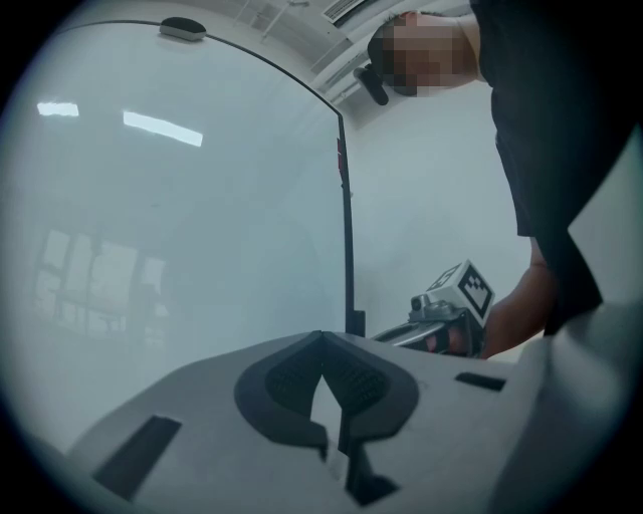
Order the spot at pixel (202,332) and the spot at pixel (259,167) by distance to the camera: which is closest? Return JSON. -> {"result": "spot at pixel (202,332)"}
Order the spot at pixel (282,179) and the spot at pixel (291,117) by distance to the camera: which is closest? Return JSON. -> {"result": "spot at pixel (282,179)"}
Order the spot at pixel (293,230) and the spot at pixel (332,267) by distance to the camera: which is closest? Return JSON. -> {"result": "spot at pixel (293,230)"}
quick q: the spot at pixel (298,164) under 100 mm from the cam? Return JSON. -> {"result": false}
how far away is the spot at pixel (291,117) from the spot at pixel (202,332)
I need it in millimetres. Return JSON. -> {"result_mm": 379}
